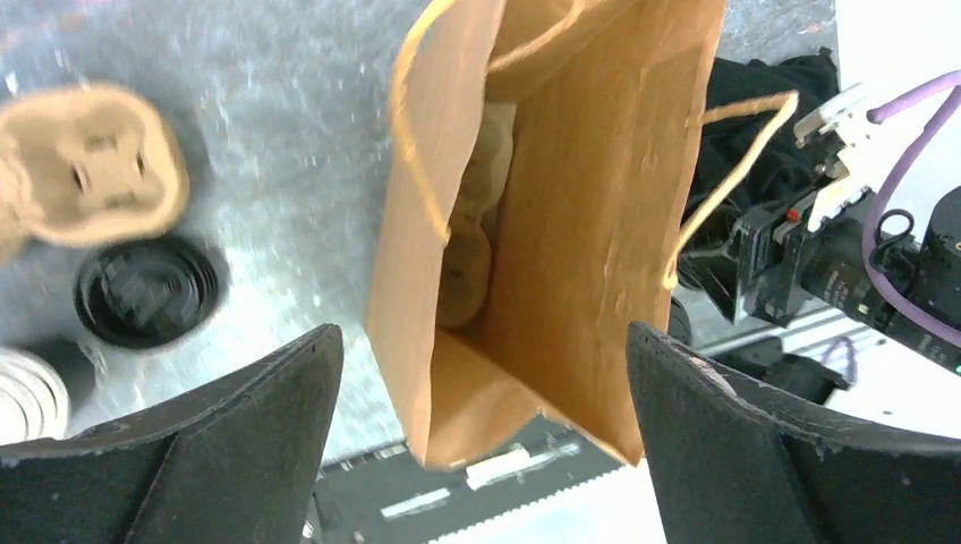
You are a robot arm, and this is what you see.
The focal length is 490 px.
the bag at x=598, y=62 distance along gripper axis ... 23.8 centimetres
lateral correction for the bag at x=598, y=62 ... Right
